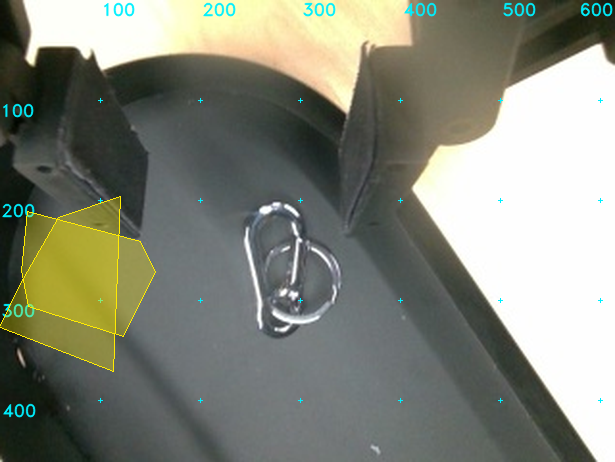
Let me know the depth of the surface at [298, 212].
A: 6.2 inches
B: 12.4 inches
A
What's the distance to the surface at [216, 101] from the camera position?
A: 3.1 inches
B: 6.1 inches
B
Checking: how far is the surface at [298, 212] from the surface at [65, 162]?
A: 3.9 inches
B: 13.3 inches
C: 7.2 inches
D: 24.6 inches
A
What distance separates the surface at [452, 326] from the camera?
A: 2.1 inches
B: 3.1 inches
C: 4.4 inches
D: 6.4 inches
D
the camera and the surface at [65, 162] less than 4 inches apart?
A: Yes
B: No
A
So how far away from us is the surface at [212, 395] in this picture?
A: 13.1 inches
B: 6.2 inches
B
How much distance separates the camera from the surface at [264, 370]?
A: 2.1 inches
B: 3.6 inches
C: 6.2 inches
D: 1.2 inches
C
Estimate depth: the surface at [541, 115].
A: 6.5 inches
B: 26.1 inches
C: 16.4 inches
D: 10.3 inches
A
